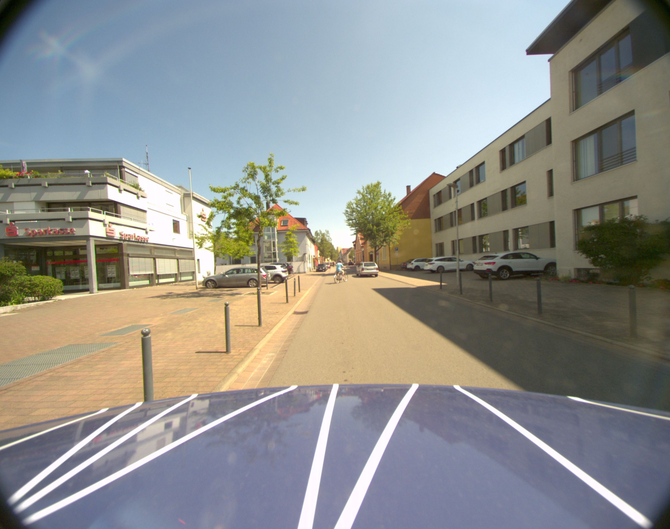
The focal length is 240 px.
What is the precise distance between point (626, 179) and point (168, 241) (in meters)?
28.8

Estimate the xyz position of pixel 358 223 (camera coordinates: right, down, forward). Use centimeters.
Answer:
(293, -579, 3095)

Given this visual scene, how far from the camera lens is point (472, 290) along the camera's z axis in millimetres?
11051

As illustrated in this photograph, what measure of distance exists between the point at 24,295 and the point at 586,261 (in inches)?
1015

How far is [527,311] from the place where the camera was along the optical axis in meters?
6.62

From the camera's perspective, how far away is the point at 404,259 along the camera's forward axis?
108ft

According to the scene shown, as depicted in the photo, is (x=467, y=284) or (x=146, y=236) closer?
(x=467, y=284)

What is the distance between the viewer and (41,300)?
11.5 metres

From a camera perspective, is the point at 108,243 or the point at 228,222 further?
the point at 108,243

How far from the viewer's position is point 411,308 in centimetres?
802

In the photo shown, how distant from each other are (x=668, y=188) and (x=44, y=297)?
26.2m

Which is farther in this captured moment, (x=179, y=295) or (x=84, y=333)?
(x=179, y=295)

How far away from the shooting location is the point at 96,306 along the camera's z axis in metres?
10.8

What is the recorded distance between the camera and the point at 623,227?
26.6 feet

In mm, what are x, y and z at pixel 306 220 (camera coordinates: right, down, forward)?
(-5743, -9017, 45684)

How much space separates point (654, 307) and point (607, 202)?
5.99 m

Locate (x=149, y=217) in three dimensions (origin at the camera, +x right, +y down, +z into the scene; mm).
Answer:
(-15485, -4128, 19444)

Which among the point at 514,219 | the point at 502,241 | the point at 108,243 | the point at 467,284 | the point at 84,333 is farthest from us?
the point at 502,241

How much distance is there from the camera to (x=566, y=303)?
7.33 m

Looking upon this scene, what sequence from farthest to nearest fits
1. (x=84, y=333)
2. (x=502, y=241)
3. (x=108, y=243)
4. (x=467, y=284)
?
(x=502, y=241) > (x=108, y=243) > (x=467, y=284) > (x=84, y=333)

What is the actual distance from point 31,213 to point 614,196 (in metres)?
31.9

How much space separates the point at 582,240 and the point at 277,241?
34986 mm

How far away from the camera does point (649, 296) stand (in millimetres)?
7295
